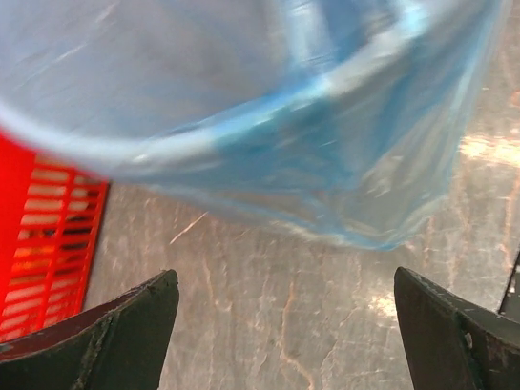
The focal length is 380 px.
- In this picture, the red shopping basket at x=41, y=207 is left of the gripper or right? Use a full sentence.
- Relative to the end effector, the red shopping basket falls on the left.
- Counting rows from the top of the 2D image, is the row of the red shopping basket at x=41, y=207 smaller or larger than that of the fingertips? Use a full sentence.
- The row number is smaller for the red shopping basket at x=41, y=207.
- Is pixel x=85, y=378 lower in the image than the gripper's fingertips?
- Yes.
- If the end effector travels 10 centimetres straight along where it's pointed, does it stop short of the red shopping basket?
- yes
